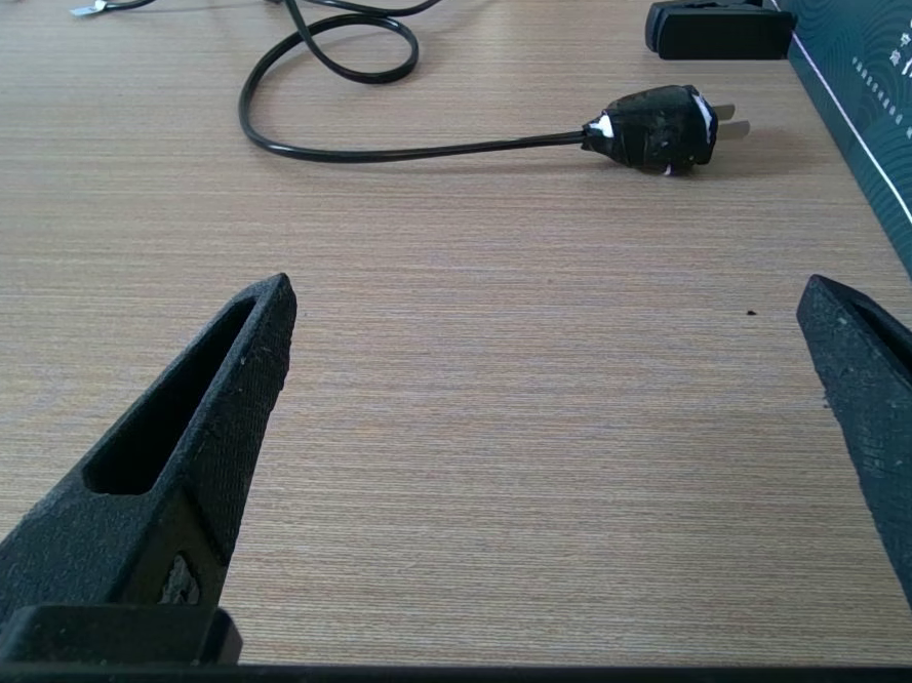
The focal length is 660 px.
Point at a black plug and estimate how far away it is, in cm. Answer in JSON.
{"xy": [655, 127], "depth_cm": 22.2}
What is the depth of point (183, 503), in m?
0.07
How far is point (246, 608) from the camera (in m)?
0.14
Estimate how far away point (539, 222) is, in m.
0.22
